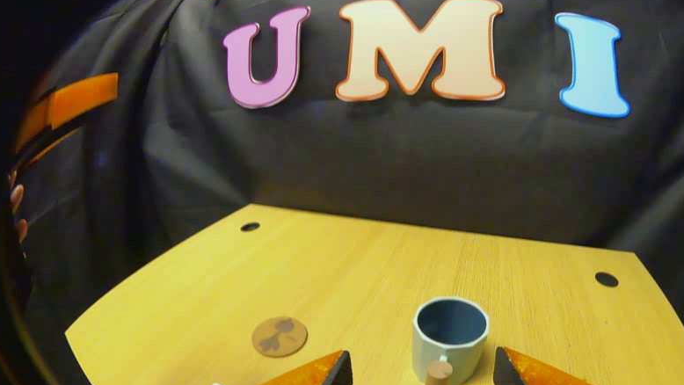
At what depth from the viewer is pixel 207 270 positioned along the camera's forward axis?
54.2 centimetres

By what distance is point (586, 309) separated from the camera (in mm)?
269

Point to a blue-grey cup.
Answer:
(449, 338)

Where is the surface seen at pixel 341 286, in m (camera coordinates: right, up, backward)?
(-0.006, -0.175, -0.450)

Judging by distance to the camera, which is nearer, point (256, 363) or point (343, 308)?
point (256, 363)

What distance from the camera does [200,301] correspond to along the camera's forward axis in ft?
1.43

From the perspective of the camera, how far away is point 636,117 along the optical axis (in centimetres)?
33.0

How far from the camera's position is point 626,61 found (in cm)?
30.5

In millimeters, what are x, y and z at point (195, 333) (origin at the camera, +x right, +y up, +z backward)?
(-254, -227, -351)

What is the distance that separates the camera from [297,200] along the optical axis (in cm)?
78.8

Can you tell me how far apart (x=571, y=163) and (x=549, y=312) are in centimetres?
36.1

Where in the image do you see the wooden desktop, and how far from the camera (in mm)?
(547, 279), 368 mm

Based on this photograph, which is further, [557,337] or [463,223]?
[463,223]

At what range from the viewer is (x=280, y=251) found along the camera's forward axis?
1.943 ft

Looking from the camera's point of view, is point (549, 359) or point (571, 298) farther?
point (571, 298)

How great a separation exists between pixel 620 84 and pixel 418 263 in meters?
0.62

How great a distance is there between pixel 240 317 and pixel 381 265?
276 millimetres

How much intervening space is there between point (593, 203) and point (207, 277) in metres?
0.85

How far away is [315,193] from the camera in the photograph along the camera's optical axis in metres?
0.75

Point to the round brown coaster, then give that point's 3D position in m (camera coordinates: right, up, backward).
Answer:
(280, 337), at (-0.100, -0.216, -0.338)
